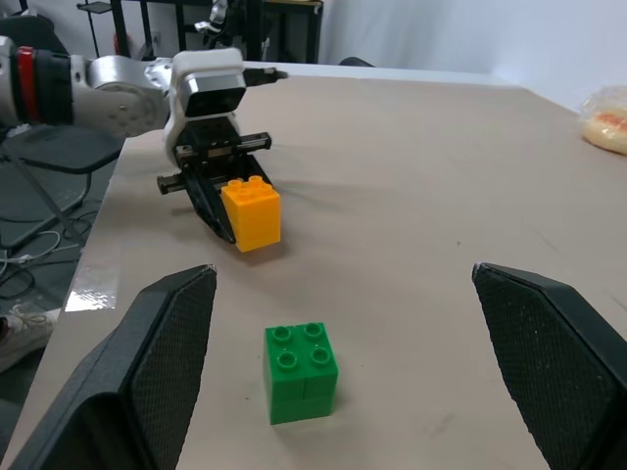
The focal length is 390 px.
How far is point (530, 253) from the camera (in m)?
0.327
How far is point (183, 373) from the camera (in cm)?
7.6
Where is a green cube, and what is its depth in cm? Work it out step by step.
Location: (299, 359)
Opposite edges: (294, 326), (307, 418)
Apparent size = √((307 - 294)² + (418 - 326)²) = 93 px
Actual size ≈ 4.4 cm
Depth = focal length · actual size / apparent size = 390 · 4.4 / 93 = 18.5 cm
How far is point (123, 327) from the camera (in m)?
0.067
